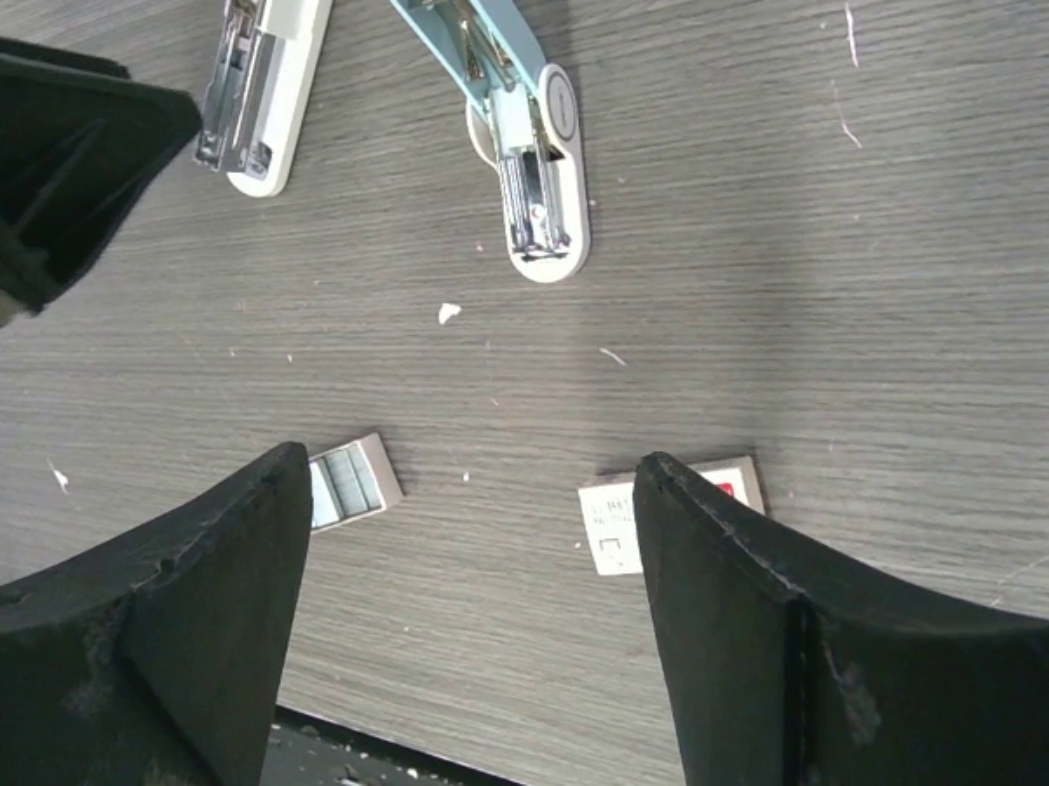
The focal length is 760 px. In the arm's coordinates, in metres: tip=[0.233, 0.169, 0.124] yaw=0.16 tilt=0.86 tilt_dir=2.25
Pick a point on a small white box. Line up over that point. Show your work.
Small white box: pixel (605, 497)
Where the gripper would land: (649, 386)
Gap right in the picture ≈ -0.010 m
Gap up in the picture ≈ -0.035 m
Picture right, in the arm's axes = (cos(yaw), sin(yaw)) = (cos(0.16), sin(0.16)) = (0.987, 0.159)
Picture up, in the arm's axes = (-sin(yaw), cos(yaw)) = (-0.159, 0.987)
Move = gap right × picture right + gap up × picture up = -0.010 × (0.987, 0.159) + (-0.035) × (-0.159, 0.987) = (-0.004, -0.036) m
New position = tip + move = (0.233, 0.169) + (-0.004, -0.036) = (0.229, 0.133) m
Length of the move = √((-0.004)² + (-0.036)²) = 0.036 m
Lined up before moving (within 0.02 m)? 0.036 ≥ 0.02, so no
